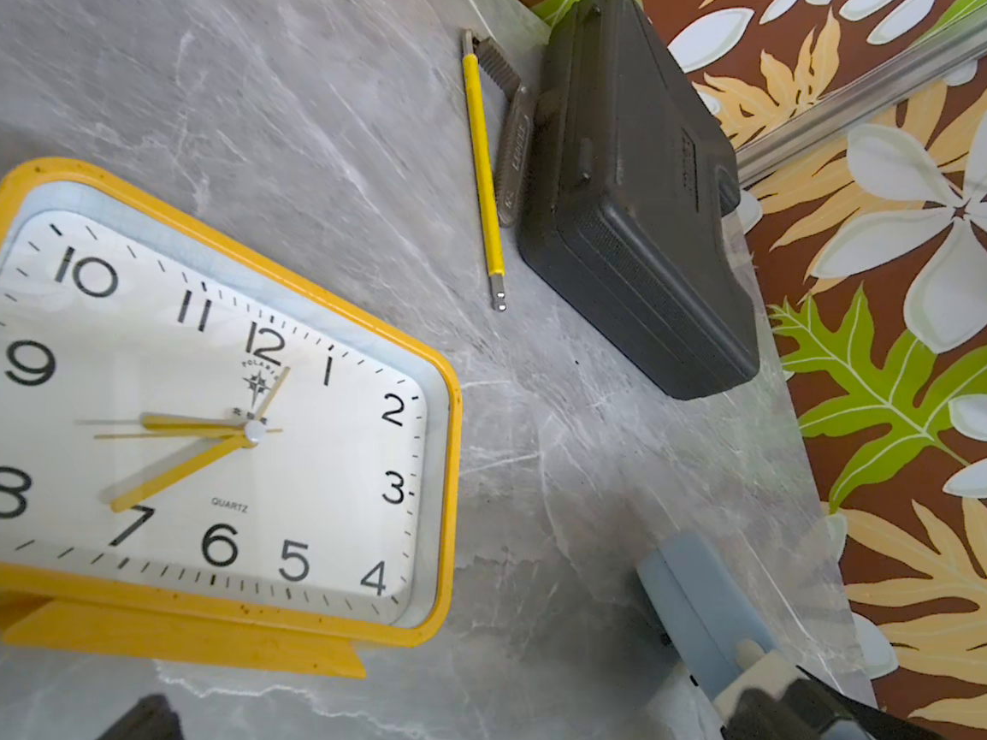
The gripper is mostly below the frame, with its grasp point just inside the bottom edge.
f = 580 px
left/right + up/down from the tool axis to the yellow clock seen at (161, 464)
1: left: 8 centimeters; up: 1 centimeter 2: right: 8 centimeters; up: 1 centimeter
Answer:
1
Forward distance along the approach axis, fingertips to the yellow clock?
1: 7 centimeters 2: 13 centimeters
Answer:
1
